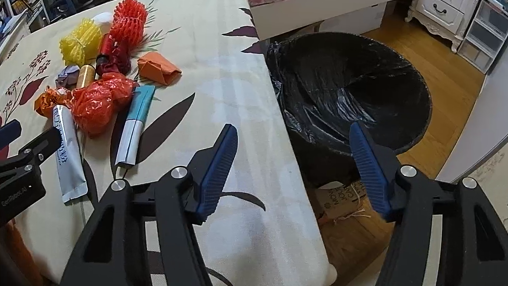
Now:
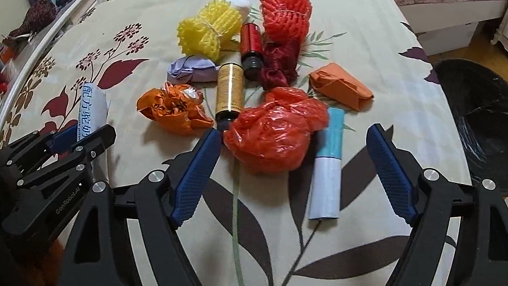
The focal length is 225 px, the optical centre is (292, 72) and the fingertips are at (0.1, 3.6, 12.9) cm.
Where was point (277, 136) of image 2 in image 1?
[88, 101]
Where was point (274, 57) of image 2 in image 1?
[114, 55]
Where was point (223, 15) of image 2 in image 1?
[87, 31]
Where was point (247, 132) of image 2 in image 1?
[74, 103]
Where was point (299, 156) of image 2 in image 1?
[103, 115]
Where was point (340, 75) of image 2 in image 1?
[153, 59]
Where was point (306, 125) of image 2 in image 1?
[110, 94]
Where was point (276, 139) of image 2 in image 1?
[87, 103]
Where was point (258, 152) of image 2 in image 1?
[79, 113]
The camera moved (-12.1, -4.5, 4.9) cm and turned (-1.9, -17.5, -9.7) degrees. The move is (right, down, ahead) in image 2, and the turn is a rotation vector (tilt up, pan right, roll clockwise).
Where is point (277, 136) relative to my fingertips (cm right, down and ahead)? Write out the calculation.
In image 1: (88, 101)
Lens distortion: too large to triangulate
Estimated depth ≈ 13.1 cm
Right of the camera ≈ -0.9 cm
Down from the camera ≈ 3.9 cm
From the fingertips = (right, down, depth) - fingertips = (-0.9, 3.9, 13.1) - (0.1, 3.6, 12.9) = (-1.0, 0.3, 0.2) cm
Is that point where the fingertips would close? yes
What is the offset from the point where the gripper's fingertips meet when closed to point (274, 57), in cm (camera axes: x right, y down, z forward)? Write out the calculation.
In image 1: (114, 55)
Lens distortion: too large to triangulate
Estimated depth ≈ 21.3 cm
Right of the camera = (x - centre x) * depth / focal length = (274 - 292) * 21.3 / 225 = -1.7 cm
Down from the camera = (y - centre y) * depth / focal length = (57 - 72) * 21.3 / 225 = -1.4 cm
From the fingertips = (right, down, depth) - fingertips = (-1.7, -1.4, 21.3) - (0.1, 3.6, 12.9) = (-1.8, -5.0, 8.4) cm
Is that point where the fingertips would close? no
